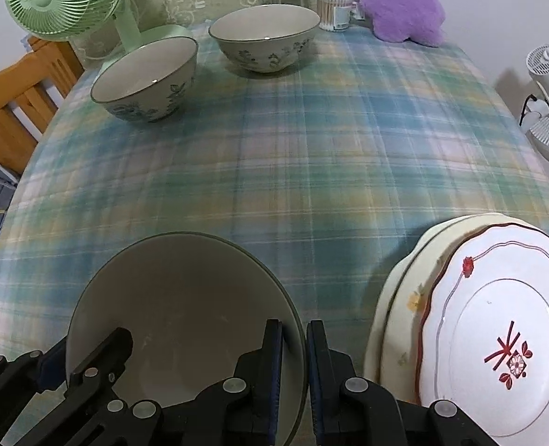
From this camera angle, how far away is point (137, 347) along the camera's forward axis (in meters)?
0.141

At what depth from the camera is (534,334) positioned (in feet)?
0.440

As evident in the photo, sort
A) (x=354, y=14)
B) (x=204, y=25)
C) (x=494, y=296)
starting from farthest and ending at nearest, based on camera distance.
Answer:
(x=204, y=25) > (x=354, y=14) > (x=494, y=296)

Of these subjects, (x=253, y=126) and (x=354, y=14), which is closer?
(x=253, y=126)

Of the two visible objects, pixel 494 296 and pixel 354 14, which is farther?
pixel 354 14

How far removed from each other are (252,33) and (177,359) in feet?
1.205

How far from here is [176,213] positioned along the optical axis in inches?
9.39

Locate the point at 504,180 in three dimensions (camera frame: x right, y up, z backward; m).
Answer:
(0.238, 0.053, -0.229)

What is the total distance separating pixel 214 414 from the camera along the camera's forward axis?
2.38 inches

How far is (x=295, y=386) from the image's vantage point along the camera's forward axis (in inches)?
3.79

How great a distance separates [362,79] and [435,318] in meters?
0.290

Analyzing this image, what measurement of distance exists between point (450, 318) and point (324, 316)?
8.5 cm

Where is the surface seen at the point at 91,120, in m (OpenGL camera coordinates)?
(-0.262, 0.154, -0.335)

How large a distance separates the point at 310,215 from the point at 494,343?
0.555 ft

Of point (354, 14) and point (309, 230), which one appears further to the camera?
point (354, 14)

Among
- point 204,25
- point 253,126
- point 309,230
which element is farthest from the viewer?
point 204,25

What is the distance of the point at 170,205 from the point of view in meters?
0.244

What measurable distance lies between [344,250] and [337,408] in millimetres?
152

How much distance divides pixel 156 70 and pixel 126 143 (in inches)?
3.81

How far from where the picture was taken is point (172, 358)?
14.8 centimetres

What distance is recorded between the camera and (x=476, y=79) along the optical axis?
318 millimetres

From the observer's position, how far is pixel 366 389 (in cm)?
6.7

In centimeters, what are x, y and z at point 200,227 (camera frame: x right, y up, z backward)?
(-6.0, -0.3, -23.0)
